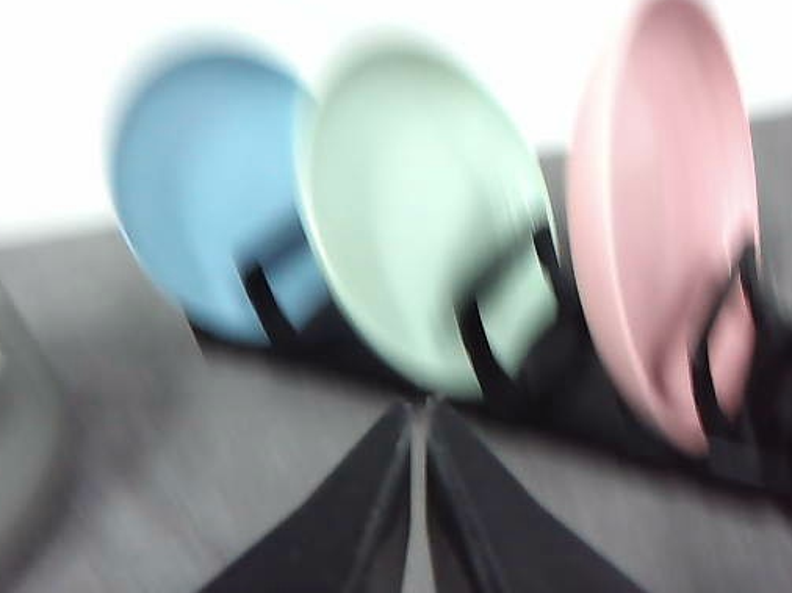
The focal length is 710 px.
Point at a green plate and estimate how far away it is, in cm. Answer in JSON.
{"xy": [421, 180], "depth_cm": 43.1}
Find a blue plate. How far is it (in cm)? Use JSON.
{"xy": [202, 149], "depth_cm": 49.8}
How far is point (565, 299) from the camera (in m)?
0.438
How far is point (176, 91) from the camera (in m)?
0.481
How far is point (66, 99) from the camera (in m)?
0.781
